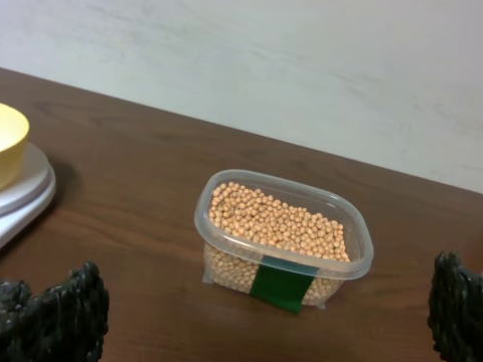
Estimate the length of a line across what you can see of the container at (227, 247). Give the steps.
Physical size ≈ 14.7 cm
Edge pixels: (194, 218), (370, 262)
Size in pixels = √((370 - 194)² + (262 - 218)²) = 181 px
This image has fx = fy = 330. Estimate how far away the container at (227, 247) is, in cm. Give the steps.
Distance = focal length · physical size / size in pixels = 330 · 14.7 / 181 = 26.8 cm
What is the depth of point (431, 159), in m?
0.646
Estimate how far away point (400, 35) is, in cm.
53.9
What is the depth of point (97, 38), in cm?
54.4
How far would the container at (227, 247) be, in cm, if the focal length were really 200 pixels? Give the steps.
Distance = focal length · physical size / size in pixels = 200 · 14.7 / 181 = 16.2 cm
